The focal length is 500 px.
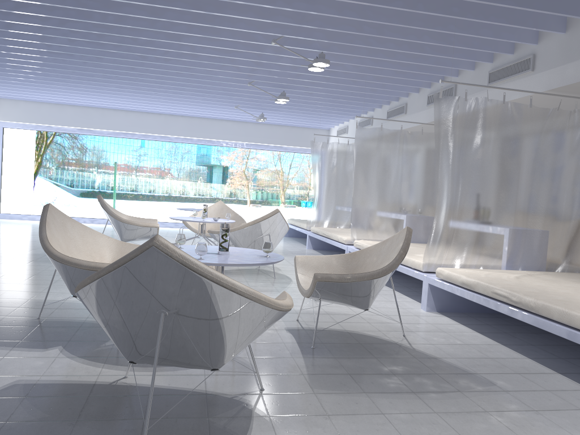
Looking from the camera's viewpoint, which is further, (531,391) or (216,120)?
(216,120)

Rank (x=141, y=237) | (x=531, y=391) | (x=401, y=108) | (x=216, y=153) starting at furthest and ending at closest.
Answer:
1. (x=216, y=153)
2. (x=401, y=108)
3. (x=141, y=237)
4. (x=531, y=391)

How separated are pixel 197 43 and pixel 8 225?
5943 mm

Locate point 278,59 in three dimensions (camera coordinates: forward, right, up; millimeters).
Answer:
(5918, -137, 1865)

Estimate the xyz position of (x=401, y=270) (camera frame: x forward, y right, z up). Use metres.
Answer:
(4.84, 1.08, -0.51)

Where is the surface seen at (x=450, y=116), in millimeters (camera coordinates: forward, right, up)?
(4277, 1363, 856)

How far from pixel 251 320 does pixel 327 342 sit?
4.61 ft

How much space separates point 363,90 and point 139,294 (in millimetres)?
6071

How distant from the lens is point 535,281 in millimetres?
3717

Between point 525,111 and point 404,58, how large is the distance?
158cm

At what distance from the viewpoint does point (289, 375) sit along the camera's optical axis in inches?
101

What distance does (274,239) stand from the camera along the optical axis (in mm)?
5680

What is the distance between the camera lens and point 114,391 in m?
2.23

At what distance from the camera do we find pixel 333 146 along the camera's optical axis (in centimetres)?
866

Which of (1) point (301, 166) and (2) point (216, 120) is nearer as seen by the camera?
(2) point (216, 120)

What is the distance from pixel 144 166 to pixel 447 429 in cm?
1143

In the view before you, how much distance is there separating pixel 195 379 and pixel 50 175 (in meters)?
11.1

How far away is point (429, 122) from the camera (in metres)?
6.68

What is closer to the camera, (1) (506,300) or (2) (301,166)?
(1) (506,300)

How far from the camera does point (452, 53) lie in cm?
522

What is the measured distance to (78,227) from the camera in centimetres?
340

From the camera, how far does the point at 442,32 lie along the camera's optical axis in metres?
4.82

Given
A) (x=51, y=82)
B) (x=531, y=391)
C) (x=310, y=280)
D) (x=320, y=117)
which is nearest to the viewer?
(x=531, y=391)
